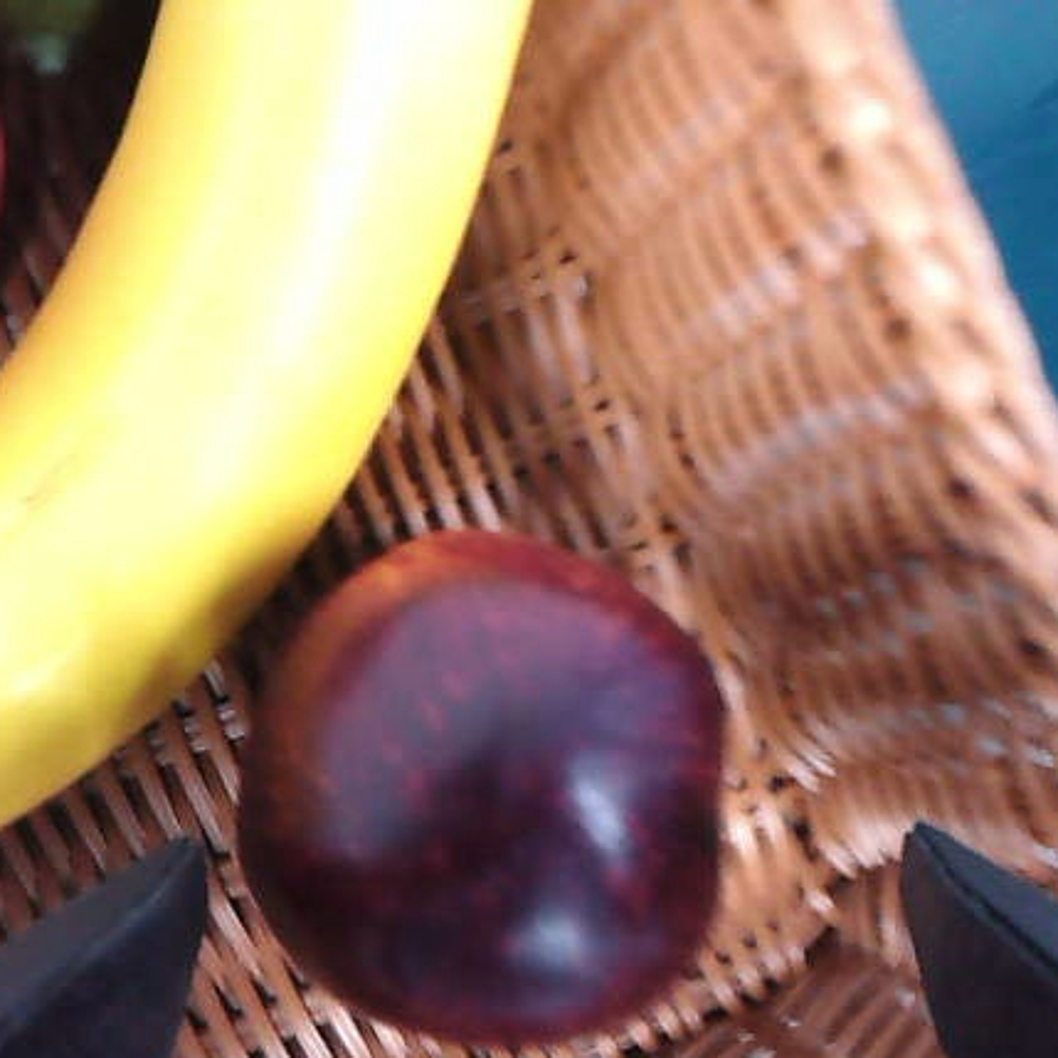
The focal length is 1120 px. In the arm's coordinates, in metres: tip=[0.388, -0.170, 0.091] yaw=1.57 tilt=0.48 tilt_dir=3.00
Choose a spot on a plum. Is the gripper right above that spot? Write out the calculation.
Plum: pixel (487, 780)
Going straight down, the gripper lands at: (567, 862)
Offset right in the image ≈ -0.009 m
Offset up in the image ≈ 0.009 m
Image right, in the arm's axes = (cos(yaw), sin(yaw)) = (cos(1.57), sin(1.57)) = (0.001, 1.000)
Image up, in the arm's axes = (-sin(yaw), cos(yaw)) = (-1.000, 0.001)
Move = offset right × image right + offset up × image up = -0.009 × (0.001, 1.000) + 0.009 × (-1.000, 0.001) = (-0.009, -0.009) m
New position = tip + move = (0.388, -0.170) + (-0.009, -0.009) = (0.379, -0.179) m
Length of the move = √((-0.009)² + (-0.009)²) = 0.013 m
Lined up (within 0.02 m)? 0.013 < 0.02, so yes
